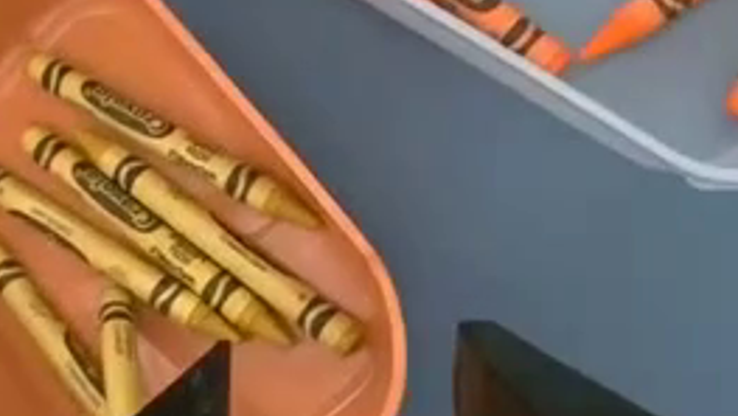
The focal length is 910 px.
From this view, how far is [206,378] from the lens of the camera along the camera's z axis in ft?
0.285

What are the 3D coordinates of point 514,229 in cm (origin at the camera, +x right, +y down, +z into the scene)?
(3.2, 0.5, 21.6)

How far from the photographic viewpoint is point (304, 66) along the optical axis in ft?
0.753

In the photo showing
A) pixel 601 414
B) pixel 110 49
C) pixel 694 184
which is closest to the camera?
pixel 601 414

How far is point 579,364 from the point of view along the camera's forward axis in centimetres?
21.1

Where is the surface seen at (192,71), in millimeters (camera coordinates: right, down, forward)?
(-45, -35, 227)

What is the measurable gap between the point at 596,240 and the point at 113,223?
118 millimetres

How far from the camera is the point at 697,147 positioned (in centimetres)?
20.9

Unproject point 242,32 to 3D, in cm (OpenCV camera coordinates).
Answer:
(-3.3, -4.6, 23.4)

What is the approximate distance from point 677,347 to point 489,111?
0.217ft

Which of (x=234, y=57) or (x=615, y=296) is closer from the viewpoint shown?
(x=615, y=296)

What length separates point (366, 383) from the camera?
8.54 inches

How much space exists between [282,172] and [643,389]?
0.310 feet

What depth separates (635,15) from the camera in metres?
0.209

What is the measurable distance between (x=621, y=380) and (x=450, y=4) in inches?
3.66

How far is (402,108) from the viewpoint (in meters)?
0.223

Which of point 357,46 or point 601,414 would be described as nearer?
point 601,414

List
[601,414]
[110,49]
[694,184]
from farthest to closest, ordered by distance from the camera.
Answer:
[110,49], [694,184], [601,414]

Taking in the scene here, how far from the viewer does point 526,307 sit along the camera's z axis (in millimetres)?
214

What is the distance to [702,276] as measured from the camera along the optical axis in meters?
0.208

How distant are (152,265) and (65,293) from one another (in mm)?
28

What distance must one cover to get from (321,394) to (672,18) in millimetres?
117
